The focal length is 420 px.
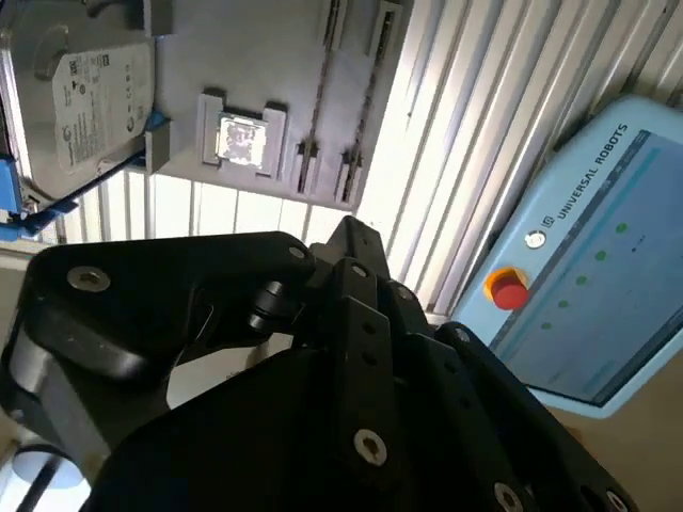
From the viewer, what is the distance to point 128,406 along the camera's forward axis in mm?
67

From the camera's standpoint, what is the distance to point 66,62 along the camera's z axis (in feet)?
0.673

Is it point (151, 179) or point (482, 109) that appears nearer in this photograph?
point (482, 109)

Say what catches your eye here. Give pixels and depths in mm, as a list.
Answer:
- small square silver chip [241, 142]: 322 mm
- red button [510, 292]: 353 mm
- grey parts tray [268, 85]: 312 mm

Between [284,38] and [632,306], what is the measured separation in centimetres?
38.4

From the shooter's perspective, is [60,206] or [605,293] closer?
[60,206]

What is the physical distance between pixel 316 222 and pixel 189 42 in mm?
170

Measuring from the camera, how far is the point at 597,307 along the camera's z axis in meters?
0.391

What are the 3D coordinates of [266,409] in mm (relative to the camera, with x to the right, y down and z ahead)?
(-12, 26, 70)

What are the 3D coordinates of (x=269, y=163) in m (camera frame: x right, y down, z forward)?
(-0.056, -0.073, 0.334)

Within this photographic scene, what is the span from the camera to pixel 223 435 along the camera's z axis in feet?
0.204

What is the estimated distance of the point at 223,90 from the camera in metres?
0.313

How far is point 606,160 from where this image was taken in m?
0.315

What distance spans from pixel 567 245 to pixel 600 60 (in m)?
0.145

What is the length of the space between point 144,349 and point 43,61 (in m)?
0.191

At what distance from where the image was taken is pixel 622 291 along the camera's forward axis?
1.254 ft

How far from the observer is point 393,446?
65 millimetres

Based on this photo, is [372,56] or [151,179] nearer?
[372,56]
